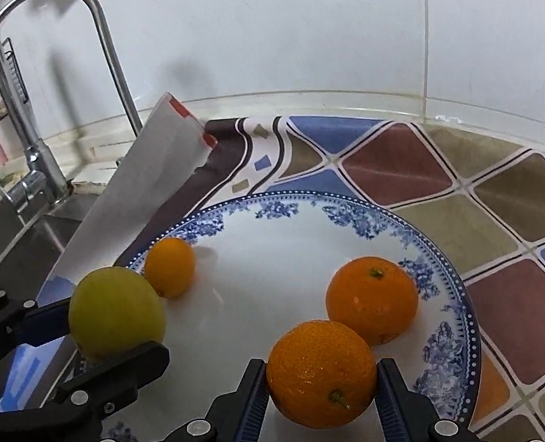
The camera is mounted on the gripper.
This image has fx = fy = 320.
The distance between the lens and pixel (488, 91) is 19.2 cm.
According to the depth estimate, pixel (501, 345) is 11.9 cm from the camera.
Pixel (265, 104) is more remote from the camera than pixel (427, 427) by 23.1 cm.
